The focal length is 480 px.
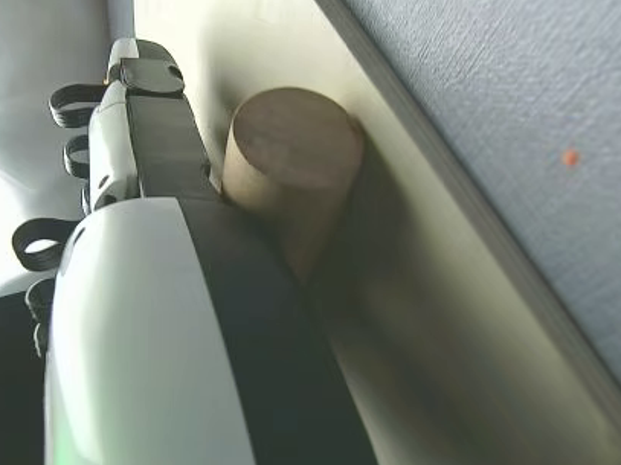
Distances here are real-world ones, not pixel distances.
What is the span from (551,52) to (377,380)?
3.21 inches

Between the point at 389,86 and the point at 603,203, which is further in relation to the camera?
the point at 389,86

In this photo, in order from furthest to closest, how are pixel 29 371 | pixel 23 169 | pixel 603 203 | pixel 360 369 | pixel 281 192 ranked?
1. pixel 29 371
2. pixel 23 169
3. pixel 360 369
4. pixel 281 192
5. pixel 603 203

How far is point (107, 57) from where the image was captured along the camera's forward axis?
1.066 feet

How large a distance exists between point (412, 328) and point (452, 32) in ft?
0.186

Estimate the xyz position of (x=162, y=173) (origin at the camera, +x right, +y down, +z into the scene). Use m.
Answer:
(-0.030, -0.012, 0.095)

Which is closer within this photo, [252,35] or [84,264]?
[84,264]

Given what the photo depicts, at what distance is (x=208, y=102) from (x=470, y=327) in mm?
123

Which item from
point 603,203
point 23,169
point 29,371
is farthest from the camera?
point 29,371

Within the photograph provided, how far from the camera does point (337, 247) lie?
0.122 meters

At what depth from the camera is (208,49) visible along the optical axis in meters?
0.160

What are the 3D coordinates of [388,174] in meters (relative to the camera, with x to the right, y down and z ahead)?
(0.015, -0.011, 0.098)

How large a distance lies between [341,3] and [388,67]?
0.065 ft

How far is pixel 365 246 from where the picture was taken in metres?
0.111

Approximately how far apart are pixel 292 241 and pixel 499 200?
0.131 ft

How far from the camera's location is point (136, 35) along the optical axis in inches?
9.11

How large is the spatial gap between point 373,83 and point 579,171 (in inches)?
1.61

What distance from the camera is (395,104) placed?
0.094m

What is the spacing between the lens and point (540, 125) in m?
0.075

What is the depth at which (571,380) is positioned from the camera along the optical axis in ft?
0.241

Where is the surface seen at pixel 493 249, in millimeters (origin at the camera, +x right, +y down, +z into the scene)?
(30, 3, 82)

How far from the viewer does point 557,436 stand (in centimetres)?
7.7
